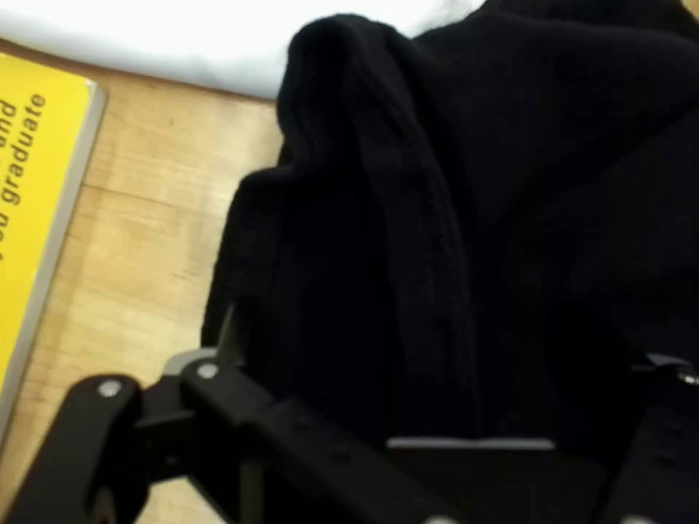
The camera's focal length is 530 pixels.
the table at (156, 212) range from camera:
19.5 cm
larger camera distance the black cloth at (512, 219) or the spot at (176, 429):
The black cloth at (512, 219)
distance from the black cloth at (512, 219) to the table at (156, 212):
12.5 cm
closer: the spot at (343, 448) or the spot at (89, 23):
The spot at (343, 448)
sensor-to-spot at (186, 341) distance:
19.6 cm
dist the spot at (303, 421) to the spot at (677, 273):
12.9 cm
